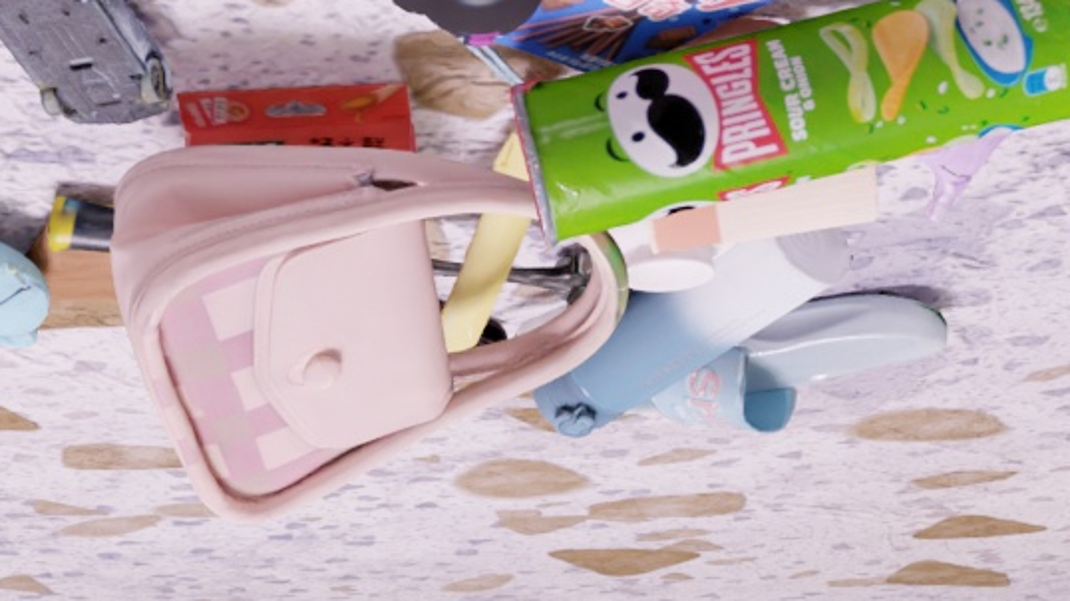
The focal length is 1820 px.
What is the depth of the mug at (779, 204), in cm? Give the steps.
Edges: (754, 17), (754, 240)
Physical span across the line of sight ≈ 10.3 cm
Apparent span = 240 - 17 = 223 px
Depth = focal length * physical span / apparent span = 1820 * 10.3 / 223 = 84.1 cm
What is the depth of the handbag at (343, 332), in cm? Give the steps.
Edges: (118, 309), (624, 309)
Physical span across the line of sight ≈ 24.1 cm
Apparent span = 624 - 118 = 506 px
Depth = focal length * physical span / apparent span = 1820 * 24.1 / 506 = 86.7 cm
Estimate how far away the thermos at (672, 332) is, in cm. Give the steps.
Edges: (542, 415), (834, 231)
Physical span across the line of sight ≈ 20.0 cm
Apparent span = sqrt((834 - 542)^2 + (415 - 231)^2) = 345 px
Depth = focal length * physical span / apparent span = 1820 * 20.0 / 345 = 105.5 cm
